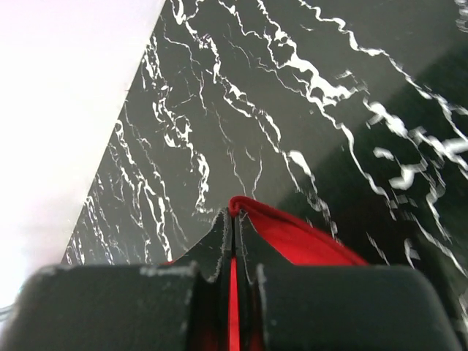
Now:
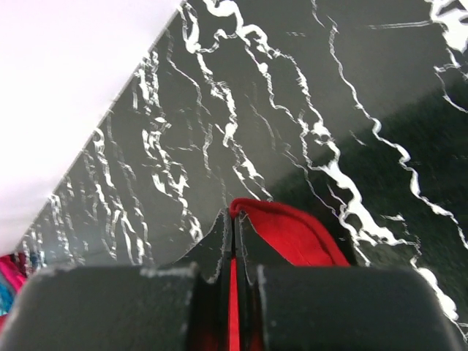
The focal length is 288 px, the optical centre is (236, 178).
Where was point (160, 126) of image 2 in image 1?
[165, 93]
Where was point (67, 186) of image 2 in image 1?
[98, 182]
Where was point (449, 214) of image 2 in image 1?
[381, 51]
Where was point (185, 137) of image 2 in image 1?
[185, 92]
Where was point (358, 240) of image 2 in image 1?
[323, 106]
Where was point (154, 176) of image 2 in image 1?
[165, 136]
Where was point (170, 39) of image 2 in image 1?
[163, 21]
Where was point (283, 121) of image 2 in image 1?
[253, 43]
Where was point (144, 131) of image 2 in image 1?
[153, 103]
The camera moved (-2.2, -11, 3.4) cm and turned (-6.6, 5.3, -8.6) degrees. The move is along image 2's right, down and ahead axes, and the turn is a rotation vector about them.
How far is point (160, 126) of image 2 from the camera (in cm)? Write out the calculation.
Same point in image 1: (165, 93)
Lens distortion: small
With the camera's turn undone = (165, 93) rotated by (6.6, -5.3, 8.6) degrees = (149, 40)
Parallax in y = 40 - 126 = -86 px
Pixels from centre = 40 - 178 = -138 px
Depth = (focal length * move down - pixels from centre * move ahead) / parallax = (288 * (-11) - (-138) * 3.4) / (-86) = (-3168 - (-469.2)) / (-86) = -2698.8 / (-86) = 31.4 cm
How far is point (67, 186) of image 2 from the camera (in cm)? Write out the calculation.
Same point in image 1: (98, 182)
Lens distortion: small
With the camera's turn undone = (98, 182) rotated by (6.6, -5.3, 8.6) degrees = (66, 124)
Parallax in y = 124 - 186 = -62 px
Pixels from centre = 124 - 178 = -54 px
Depth = (focal length * move down - pixels from centre * move ahead) / parallax = (288 * (-11) - (-54) * 3.4) / (-62) = (-3168 - (-183.6)) / (-62) = -2984.4 / (-62) = 48.1 cm
